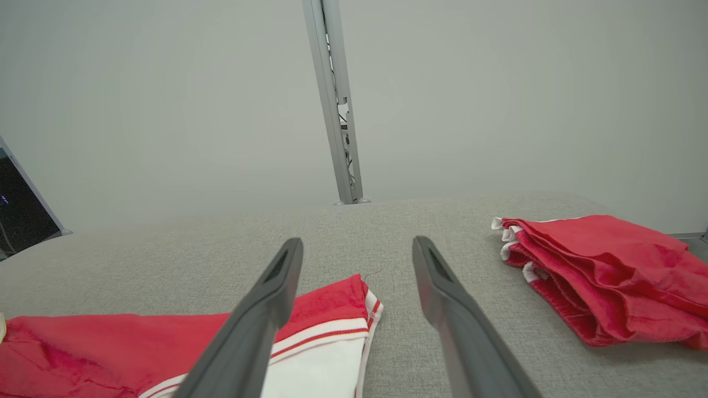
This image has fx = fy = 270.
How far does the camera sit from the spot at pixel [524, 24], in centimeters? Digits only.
54.1

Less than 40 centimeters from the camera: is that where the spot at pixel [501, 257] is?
Yep

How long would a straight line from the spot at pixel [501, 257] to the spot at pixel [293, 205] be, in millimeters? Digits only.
604

